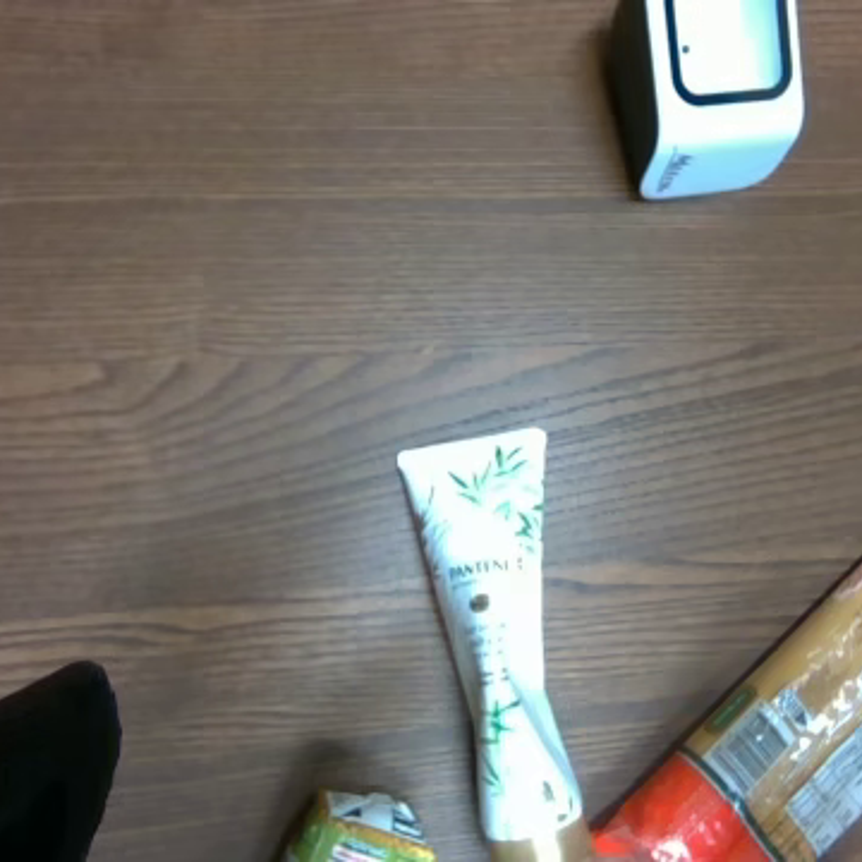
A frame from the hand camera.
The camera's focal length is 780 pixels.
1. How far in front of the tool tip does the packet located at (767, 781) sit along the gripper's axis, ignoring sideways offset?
21.0 centimeters forward.
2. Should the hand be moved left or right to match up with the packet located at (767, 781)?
From what I can see, right.
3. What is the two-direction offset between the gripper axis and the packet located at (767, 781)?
It's 13.1 centimeters right and 26.7 centimeters down in the gripper's frame.
